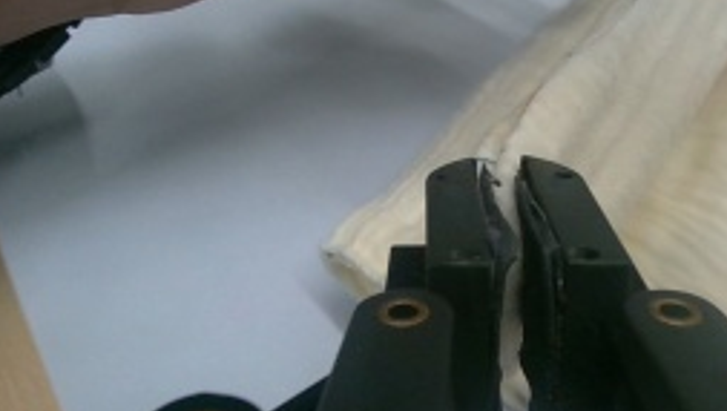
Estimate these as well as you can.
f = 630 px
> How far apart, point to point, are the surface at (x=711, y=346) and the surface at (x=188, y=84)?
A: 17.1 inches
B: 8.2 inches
B
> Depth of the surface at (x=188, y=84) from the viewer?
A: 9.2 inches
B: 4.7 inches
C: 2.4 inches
A
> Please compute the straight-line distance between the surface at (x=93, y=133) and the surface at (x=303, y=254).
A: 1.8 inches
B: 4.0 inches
B
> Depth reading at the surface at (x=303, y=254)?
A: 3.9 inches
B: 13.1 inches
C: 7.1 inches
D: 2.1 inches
C
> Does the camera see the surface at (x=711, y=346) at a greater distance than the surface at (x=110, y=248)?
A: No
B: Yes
A
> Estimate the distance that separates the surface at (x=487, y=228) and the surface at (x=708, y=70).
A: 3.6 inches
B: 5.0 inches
A
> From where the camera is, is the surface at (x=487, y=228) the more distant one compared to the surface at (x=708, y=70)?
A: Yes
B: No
B
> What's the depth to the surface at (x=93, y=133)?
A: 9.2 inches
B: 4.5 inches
A
